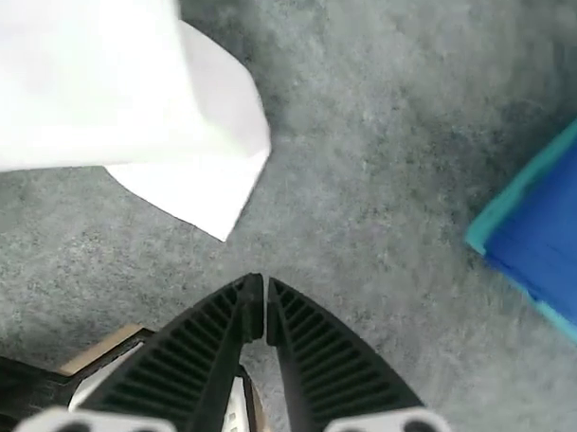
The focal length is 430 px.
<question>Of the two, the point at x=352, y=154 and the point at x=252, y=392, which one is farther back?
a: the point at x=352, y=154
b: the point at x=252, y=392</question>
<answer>b</answer>
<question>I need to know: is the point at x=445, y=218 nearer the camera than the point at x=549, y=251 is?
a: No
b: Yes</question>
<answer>a</answer>
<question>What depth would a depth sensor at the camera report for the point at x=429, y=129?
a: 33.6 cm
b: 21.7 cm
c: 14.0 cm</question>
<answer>b</answer>
